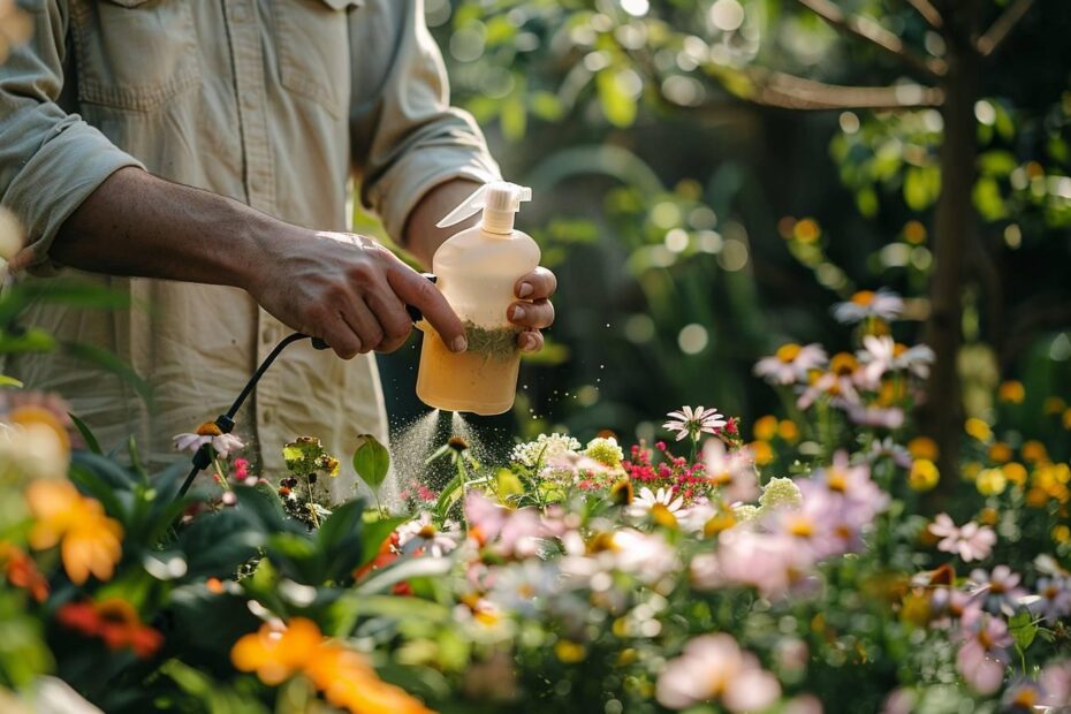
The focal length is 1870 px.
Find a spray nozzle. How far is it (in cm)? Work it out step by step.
Position in the image: (490, 202)
Endpoints: (435, 223), (531, 189)
Size in pixels = √((531 − 435)² + (223 − 189)²) = 102 px
Physical size ≈ 8.5 cm
Distance from the camera = focal length × physical size / size in pixels = 1870 × 8.5 / 102 = 155.8 cm
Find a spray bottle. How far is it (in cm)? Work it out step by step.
Position in the image: (479, 305)
Endpoints: (463, 409), (498, 181)
Size in pixels = √((498 − 463)² + (409 − 181)²) = 231 px
Physical size ≈ 19.5 cm
Distance from the camera = focal length × physical size / size in pixels = 1870 × 19.5 / 231 = 157.9 cm
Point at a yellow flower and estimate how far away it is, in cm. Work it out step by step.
Position in the image: (74, 530)
Endpoints: (30, 484), (113, 571)
Size in pixels = √((113 − 30)² + (571 − 484)²) = 120 px
Physical size ≈ 7.0 cm
Distance from the camera = focal length × physical size / size in pixels = 1870 × 7.0 / 120 = 109.1 cm
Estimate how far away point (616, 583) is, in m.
1.15
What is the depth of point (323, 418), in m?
1.98
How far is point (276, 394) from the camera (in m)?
1.94
